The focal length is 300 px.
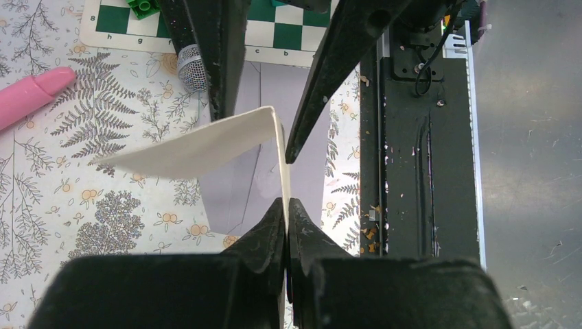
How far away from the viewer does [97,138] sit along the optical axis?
0.349 meters

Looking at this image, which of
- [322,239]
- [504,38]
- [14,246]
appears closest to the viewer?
[322,239]

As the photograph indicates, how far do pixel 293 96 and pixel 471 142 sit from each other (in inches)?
9.52

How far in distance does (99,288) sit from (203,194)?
1.084ft

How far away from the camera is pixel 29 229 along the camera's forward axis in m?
0.328

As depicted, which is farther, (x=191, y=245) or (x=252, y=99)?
(x=252, y=99)

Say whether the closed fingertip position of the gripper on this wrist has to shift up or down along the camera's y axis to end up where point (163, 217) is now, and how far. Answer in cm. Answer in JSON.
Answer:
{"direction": "down", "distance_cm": 4.0}

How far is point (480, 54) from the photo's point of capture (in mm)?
408

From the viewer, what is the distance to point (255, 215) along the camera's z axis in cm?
35.2

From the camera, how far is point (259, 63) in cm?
38.0

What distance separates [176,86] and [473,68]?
15.69 inches

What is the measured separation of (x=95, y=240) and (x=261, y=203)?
0.192 meters

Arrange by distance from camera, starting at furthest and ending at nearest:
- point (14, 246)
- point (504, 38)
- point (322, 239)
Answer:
point (504, 38) → point (14, 246) → point (322, 239)

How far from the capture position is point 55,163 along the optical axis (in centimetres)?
34.1

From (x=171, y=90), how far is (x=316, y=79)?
303 millimetres

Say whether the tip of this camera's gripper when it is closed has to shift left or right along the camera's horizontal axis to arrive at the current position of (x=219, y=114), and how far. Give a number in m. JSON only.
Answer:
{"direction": "left", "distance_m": 0.030}

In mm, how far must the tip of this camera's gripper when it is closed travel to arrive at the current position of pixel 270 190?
210

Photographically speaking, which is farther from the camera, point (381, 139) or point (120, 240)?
point (381, 139)

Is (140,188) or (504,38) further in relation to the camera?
(504,38)

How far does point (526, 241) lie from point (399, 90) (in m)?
0.254

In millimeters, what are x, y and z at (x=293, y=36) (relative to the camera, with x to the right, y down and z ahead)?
(1, -173, 389)

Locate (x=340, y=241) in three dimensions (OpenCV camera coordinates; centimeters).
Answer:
(5.8, 8.9, 35.6)

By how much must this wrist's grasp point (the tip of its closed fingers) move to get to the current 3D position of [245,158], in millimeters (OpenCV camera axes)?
(-55, -30, 211)

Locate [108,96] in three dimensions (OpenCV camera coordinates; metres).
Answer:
(-0.224, -0.086, 0.357)

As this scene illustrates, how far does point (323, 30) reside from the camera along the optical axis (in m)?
0.393

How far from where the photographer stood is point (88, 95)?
1.164 feet

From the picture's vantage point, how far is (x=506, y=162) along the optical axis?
38.8cm
